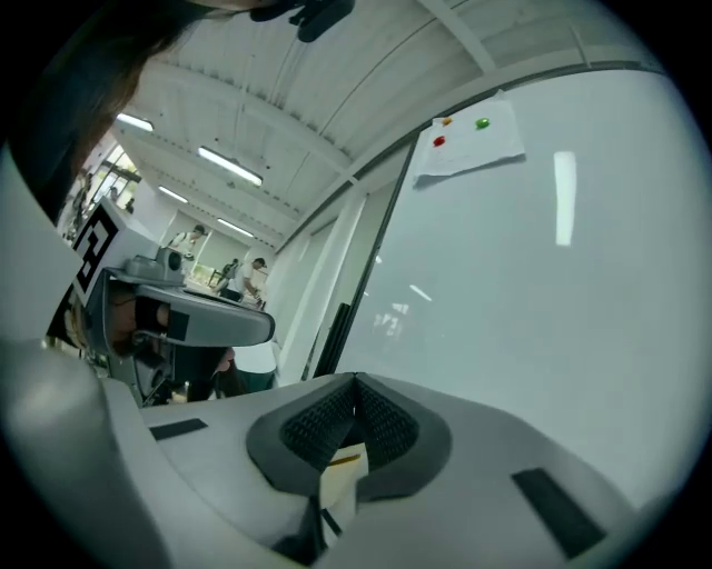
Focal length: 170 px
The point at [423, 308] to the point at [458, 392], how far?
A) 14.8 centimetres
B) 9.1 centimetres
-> B) 9.1 centimetres
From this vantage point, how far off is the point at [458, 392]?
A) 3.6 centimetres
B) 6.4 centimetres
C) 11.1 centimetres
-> C) 11.1 centimetres
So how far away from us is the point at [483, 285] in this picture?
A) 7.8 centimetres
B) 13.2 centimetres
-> B) 13.2 centimetres
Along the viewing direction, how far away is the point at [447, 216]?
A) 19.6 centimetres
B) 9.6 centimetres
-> A) 19.6 centimetres
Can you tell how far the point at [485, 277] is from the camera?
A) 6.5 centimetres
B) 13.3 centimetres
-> B) 13.3 centimetres
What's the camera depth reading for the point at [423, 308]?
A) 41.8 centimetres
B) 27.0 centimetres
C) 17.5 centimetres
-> C) 17.5 centimetres
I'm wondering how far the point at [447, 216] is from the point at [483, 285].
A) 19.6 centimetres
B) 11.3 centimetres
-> B) 11.3 centimetres
